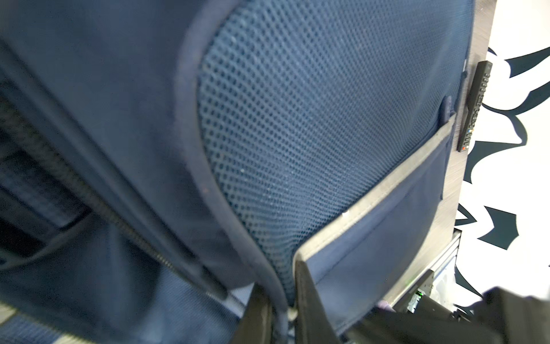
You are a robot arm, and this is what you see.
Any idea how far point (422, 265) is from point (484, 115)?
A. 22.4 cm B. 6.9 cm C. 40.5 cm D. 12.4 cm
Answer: C.
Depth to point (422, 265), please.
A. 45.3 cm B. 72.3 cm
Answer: A.
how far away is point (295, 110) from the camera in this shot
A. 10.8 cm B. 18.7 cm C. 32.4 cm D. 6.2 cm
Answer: D.
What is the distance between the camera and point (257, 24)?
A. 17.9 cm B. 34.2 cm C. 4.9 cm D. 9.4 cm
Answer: C.
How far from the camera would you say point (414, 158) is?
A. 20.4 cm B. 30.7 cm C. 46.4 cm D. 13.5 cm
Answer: D.
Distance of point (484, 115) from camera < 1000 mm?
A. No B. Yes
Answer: B.
